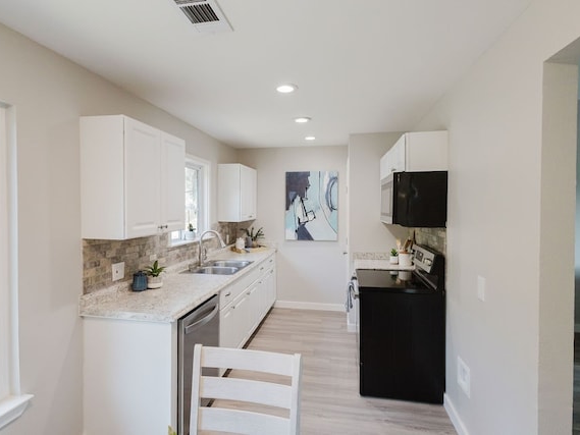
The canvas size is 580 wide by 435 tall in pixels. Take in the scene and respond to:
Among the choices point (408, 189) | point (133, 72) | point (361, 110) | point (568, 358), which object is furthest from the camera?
point (361, 110)

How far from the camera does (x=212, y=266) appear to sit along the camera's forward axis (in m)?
3.66

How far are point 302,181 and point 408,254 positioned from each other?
2.00m

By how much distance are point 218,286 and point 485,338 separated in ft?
6.12

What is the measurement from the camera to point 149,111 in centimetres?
278

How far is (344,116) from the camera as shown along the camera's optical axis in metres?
3.27

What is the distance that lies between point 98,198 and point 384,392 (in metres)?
2.60

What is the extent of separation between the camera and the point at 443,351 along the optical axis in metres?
2.59

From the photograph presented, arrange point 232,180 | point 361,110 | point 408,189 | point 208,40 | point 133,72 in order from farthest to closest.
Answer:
point 232,180, point 361,110, point 408,189, point 133,72, point 208,40

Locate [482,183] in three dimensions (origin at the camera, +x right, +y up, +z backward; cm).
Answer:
(113, 20, -194)

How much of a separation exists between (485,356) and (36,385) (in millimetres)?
2520

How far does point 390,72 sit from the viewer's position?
7.21 feet

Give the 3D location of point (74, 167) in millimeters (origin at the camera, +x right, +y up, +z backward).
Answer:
(-1340, 311, -1998)

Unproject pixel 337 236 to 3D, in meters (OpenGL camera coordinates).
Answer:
(0.71, -0.29, -4.89)

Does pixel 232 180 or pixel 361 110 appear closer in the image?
pixel 361 110

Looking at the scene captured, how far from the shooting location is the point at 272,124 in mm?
3582

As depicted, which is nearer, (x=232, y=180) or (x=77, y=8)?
(x=77, y=8)

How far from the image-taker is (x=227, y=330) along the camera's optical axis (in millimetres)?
2917

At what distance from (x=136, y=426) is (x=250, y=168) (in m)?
3.45

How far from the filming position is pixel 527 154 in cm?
150

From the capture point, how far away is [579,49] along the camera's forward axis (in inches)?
50.6

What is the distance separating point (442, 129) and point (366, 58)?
109cm

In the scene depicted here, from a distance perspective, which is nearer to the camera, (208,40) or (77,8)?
(77,8)
